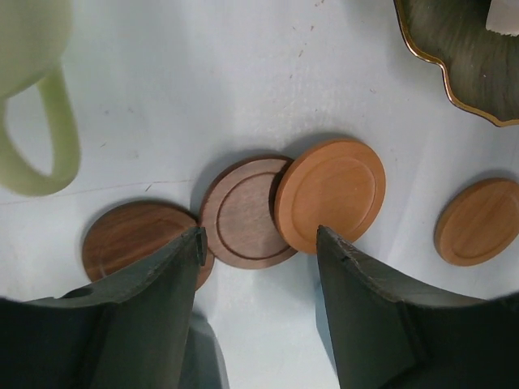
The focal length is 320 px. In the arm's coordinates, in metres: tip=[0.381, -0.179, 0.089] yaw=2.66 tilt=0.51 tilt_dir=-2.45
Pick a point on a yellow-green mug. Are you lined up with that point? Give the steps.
Yellow-green mug: pixel (35, 26)
Where the gripper would land: (238, 185)
Gap right in the image ≈ -0.096 m
Gap up in the image ≈ 0.092 m
Image right, in the arm's axes = (cos(yaw), sin(yaw)) = (cos(2.66), sin(2.66)) = (-0.886, 0.463)
Image up, in the arm's axes = (-sin(yaw), cos(yaw)) = (-0.463, -0.886)
Move = gap right · image right + gap up · image up = -0.096 · (-0.886, 0.463) + 0.092 · (-0.463, -0.886) = (0.042, -0.126) m
Goal = tip + move = (0.381, -0.179) + (0.042, -0.126) = (0.423, -0.305) m
Distance to move = √(0.042² + (-0.126)²) = 0.133 m
Lined up (within 0.02 m)? 0.133 ≥ 0.02, so no
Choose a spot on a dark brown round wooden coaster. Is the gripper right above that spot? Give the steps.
Dark brown round wooden coaster: pixel (237, 215)
Where the gripper would land: (238, 185)
Gap right in the image ≈ -0.001 m
Gap up in the image ≈ -0.023 m
Image right, in the arm's axes = (cos(yaw), sin(yaw)) = (cos(2.66), sin(2.66)) = (-0.886, 0.463)
Image up, in the arm's axes = (-sin(yaw), cos(yaw)) = (-0.463, -0.886)
Move = gap right · image right + gap up · image up = -0.001 · (-0.886, 0.463) + (-0.023) · (-0.463, -0.886) = (0.012, 0.020) m
Goal = tip + move = (0.381, -0.179) + (0.012, 0.020) = (0.393, -0.159) m
Distance to move = √(0.012² + 0.020²) = 0.023 m
Lined up (within 0.02 m)? 0.023 ≥ 0.02, so no
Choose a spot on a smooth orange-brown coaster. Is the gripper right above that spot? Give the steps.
Smooth orange-brown coaster: pixel (332, 188)
Where the gripper would land: (238, 185)
Gap right in the image ≈ 0.068 m
Gap up in the image ≈ -0.010 m
Image right, in the arm's axes = (cos(yaw), sin(yaw)) = (cos(2.66), sin(2.66)) = (-0.886, 0.463)
Image up, in the arm's axes = (-sin(yaw), cos(yaw)) = (-0.463, -0.886)
Move = gap right · image right + gap up · image up = 0.068 · (-0.886, 0.463) + (-0.010) · (-0.463, -0.886) = (-0.056, 0.040) m
Goal = tip + move = (0.381, -0.179) + (-0.056, 0.040) = (0.325, -0.139) m
Distance to move = √((-0.056)² + 0.040²) = 0.069 m
Lined up (within 0.02 m)? 0.069 ≥ 0.02, so no
